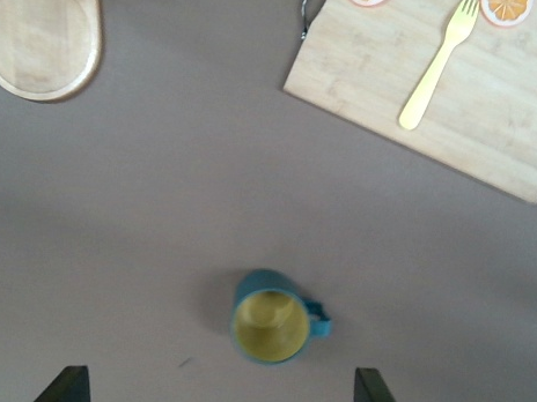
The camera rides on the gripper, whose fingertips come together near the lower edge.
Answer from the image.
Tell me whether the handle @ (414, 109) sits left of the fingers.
no

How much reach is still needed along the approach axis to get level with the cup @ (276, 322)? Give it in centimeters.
35.8 centimeters more.

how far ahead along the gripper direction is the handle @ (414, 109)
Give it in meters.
I'd say 0.353 meters.

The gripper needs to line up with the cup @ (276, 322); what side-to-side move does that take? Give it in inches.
Maybe 1.6 inches to the right.

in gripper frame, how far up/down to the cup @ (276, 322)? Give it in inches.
The TCP, moving up or down in the gripper's frame to center on the cup @ (276, 322), needs to go 3.4 inches down.

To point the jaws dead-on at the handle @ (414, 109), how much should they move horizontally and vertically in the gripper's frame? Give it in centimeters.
Move the gripper 19.4 centimeters to the right and 16.2 centimeters up.

